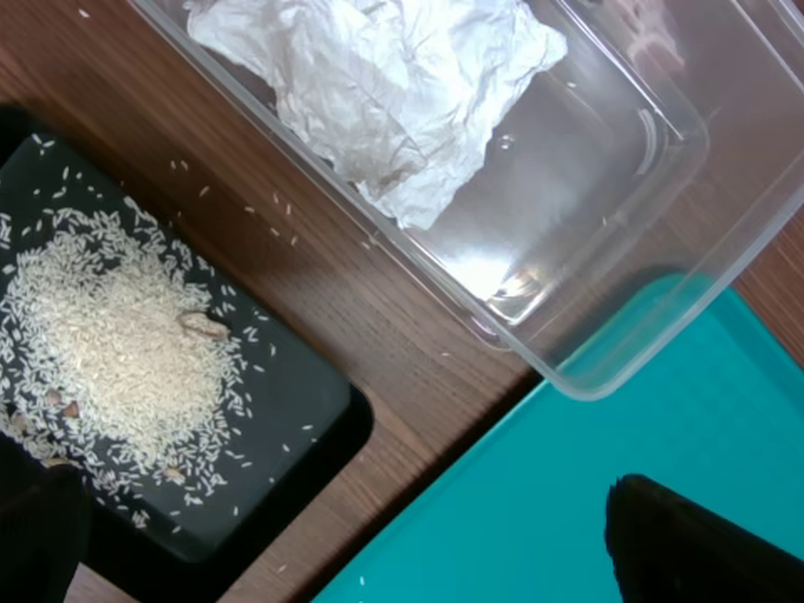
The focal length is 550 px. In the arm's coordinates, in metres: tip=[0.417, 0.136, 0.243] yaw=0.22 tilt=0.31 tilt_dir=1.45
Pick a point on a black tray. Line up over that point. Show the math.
Black tray: at (164, 561)
Where the gripper would land: (306, 290)
Gap right in the image ≈ -0.096 m
Gap up in the image ≈ -0.185 m
Image right, in the arm's axes = (cos(yaw), sin(yaw)) = (cos(0.22), sin(0.22)) = (0.976, 0.218)
Image up, in the arm's axes = (-sin(yaw), cos(yaw)) = (-0.218, 0.976)
Move = gap right × image right + gap up × image up = -0.096 × (0.976, 0.218) + (-0.185) × (-0.218, 0.976) = (-0.053, -0.201) m
Target = tip + move = (0.417, 0.136) + (-0.053, -0.201) = (0.364, -0.065) m
Length of the move = √((-0.053)² + (-0.201)²) = 0.208 m
Already lined up (within 0.02 m)? 0.208 ≥ 0.02, so no
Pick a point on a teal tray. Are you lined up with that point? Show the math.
Teal tray: at (719, 424)
Where the gripper would land: (306, 290)
Gap right in the image ≈ 0.286 m
Gap up in the image ≈ -0.095 m
Image right, in the arm's axes = (cos(yaw), sin(yaw)) = (cos(0.22), sin(0.22)) = (0.976, 0.218)
Image up, in the arm's axes = (-sin(yaw), cos(yaw)) = (-0.218, 0.976)
Move = gap right × image right + gap up × image up = 0.286 × (0.976, 0.218) + (-0.095) × (-0.218, 0.976) = (0.300, -0.030) m
Target = tip + move = (0.417, 0.136) + (0.300, -0.030) = (0.717, 0.106) m
Length of the move = √(0.300² + (-0.030)²) = 0.301 m
Lined up (within 0.02 m)? 0.301 ≥ 0.02, so no
